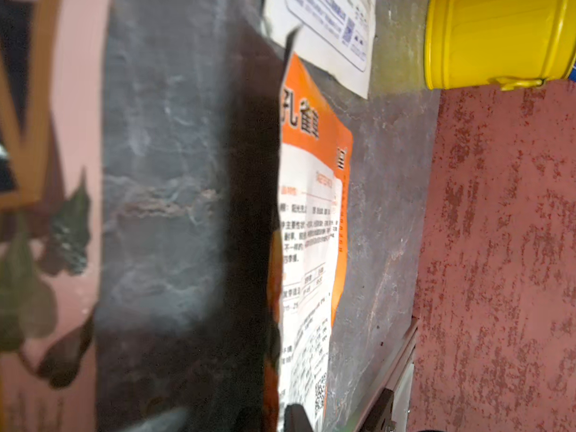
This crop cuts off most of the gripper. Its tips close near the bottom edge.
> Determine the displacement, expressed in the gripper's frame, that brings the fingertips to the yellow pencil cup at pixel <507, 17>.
19.8 cm right; 12.4 cm up; 25.6 cm forward
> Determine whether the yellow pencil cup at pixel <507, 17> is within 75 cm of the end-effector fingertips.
yes
